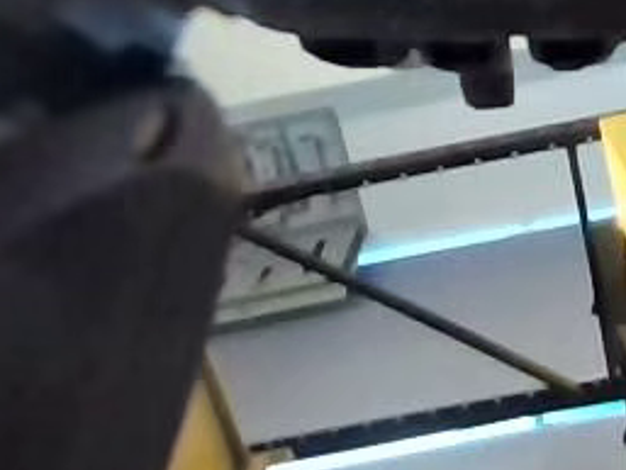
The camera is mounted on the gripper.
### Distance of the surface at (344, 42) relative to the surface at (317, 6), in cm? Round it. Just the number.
2

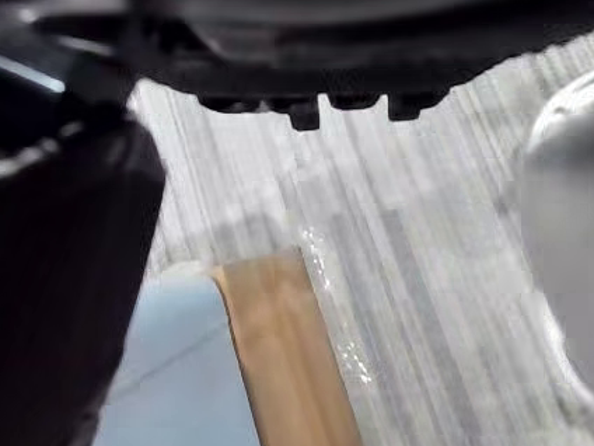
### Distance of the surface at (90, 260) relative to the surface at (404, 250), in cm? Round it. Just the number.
70

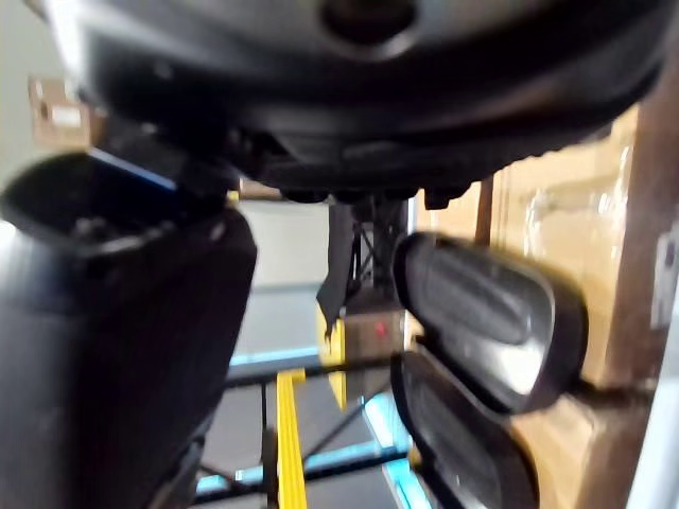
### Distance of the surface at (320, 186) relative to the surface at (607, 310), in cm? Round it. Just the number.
24

